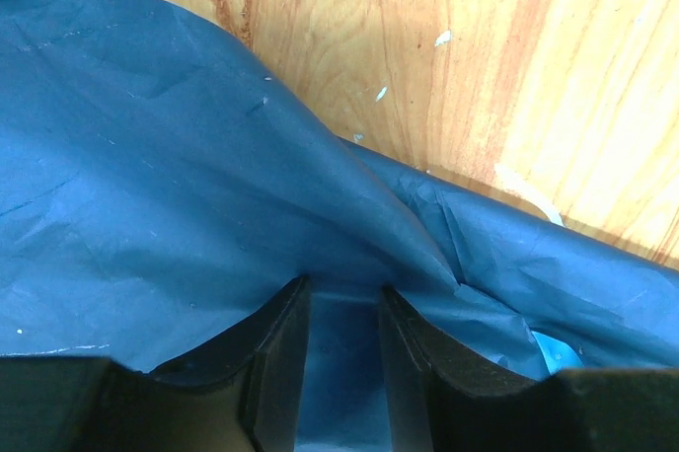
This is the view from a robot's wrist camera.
Centering the tool tip on the navy paper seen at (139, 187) calls for a sideways translation of 6cm to the left.
